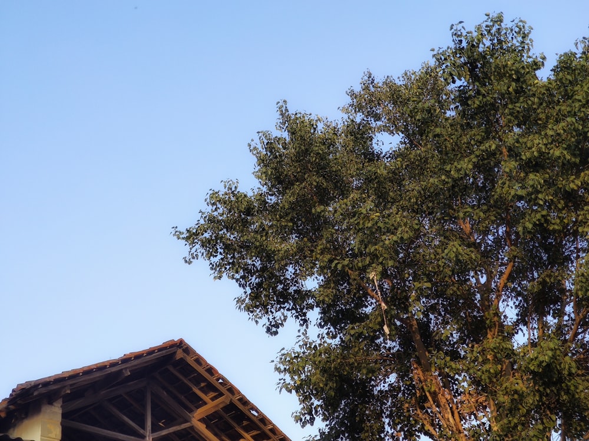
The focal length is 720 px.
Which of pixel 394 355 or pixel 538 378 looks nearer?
pixel 538 378

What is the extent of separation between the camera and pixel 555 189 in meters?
16.3

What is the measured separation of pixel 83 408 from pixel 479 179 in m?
11.1

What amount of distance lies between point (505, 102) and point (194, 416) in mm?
11033

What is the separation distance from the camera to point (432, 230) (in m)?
17.8

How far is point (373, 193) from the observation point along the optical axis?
19094 millimetres

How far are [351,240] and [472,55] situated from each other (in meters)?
5.54

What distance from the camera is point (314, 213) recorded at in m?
18.3

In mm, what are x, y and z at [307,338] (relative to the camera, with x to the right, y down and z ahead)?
(328, 2933, 17734)

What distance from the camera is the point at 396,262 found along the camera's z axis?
17578 millimetres

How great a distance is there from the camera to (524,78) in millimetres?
17484

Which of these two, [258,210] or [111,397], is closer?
[111,397]

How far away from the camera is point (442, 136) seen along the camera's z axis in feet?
60.0

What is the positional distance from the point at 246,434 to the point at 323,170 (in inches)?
286

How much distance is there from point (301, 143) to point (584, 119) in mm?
7028

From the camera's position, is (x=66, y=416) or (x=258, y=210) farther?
(x=258, y=210)

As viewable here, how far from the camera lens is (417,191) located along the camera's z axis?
18422mm

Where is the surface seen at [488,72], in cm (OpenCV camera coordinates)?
(482, -368, 1781)

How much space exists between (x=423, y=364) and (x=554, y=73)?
7.77m

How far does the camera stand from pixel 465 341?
731 inches

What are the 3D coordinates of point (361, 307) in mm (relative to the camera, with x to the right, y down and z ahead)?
(1799, 2333, 19141)
